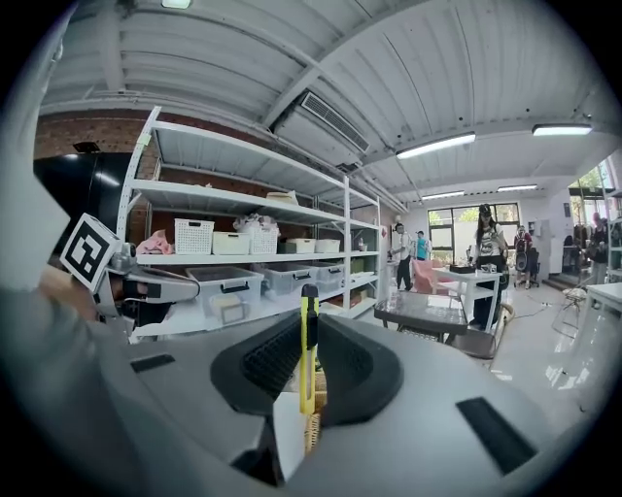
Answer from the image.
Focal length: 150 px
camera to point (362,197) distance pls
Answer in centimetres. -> Estimated at 205.5 cm.
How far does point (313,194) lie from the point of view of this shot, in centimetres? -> About 211.2 cm.
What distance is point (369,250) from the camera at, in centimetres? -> 250.8 cm.
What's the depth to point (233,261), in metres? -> Estimated at 0.891 m.
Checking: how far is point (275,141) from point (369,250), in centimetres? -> I get 230.5 cm.
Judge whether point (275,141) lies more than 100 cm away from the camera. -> yes
